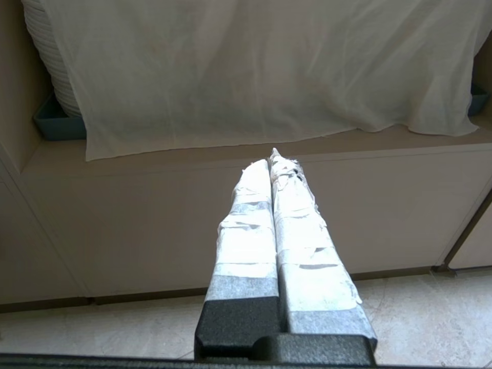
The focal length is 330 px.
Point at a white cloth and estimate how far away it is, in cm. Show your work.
Location: (201, 73)
Edges: (70, 79), (470, 79)
Size in the image = 470 - 70 = 400 px
Real size: about 62.0 cm
Depth = focal length * real size / size in the image = 330 * 62.0 / 400 = 51.1 cm
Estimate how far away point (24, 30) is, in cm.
52.2
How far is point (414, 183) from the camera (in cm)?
57.6
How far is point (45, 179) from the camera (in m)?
0.504
